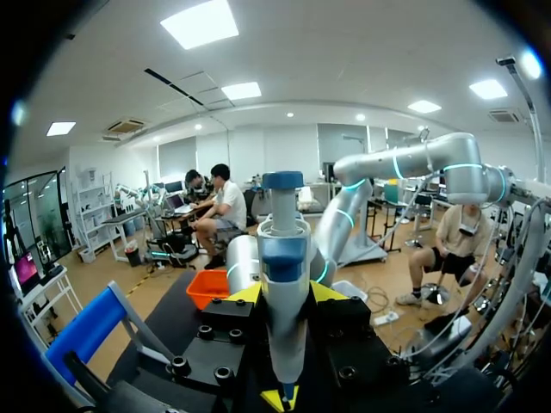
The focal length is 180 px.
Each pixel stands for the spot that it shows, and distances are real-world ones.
[request] How far are the point at (151, 304) and the point at (158, 315) from each other? Roughly is fine. Reply in plain English.
[reply] distance from the point at (151, 304) to the point at (158, 315) is roughly 5 feet
[request] How far are the point at (279, 70) and the point at (177, 99) from each other? Roughly is fine. Reply in plain English.
[reply] distance from the point at (279, 70) to the point at (177, 99) is roughly 6 feet
[request] How far are the point at (272, 86) and the point at (154, 239) from each other? Roughly is fine. Reply in plain English.
[reply] distance from the point at (272, 86) to the point at (154, 239) is roughly 10 feet
[request] Depth estimate for the point at (281, 89), please. Roughly is fine. Reply in plain English.
[reply] Along the camera's viewing axis, the point at (281, 89) is 9 feet out.
[request] Does the point at (272, 86) fall at a range of less than 6 feet from the camera?
[reply] No.
[request] How far back from the point at (158, 315) is the point at (279, 70) along the optical axis? Roughly is fine. Reply in plain English.
[reply] The front-to-back separation from the point at (158, 315) back to the point at (279, 70) is 5 feet.
